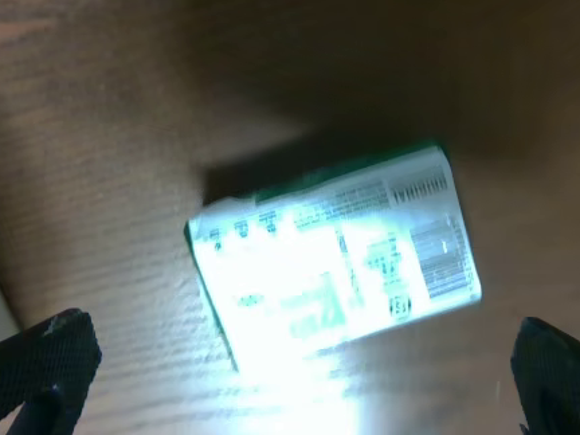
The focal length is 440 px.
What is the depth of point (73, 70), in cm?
15.7
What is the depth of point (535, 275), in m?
0.172
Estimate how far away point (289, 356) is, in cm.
14.5
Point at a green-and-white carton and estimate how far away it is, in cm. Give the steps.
Pixel: (333, 255)
Edges: (209, 296), (463, 224)
Apparent size = sqrt((463 - 209)^2 + (296 - 224)^2) = 264 px
Real size ≈ 8.4 cm
Distance from the camera = focal length * real size / apparent size = 440 * 8.4 / 264 = 14.0 cm
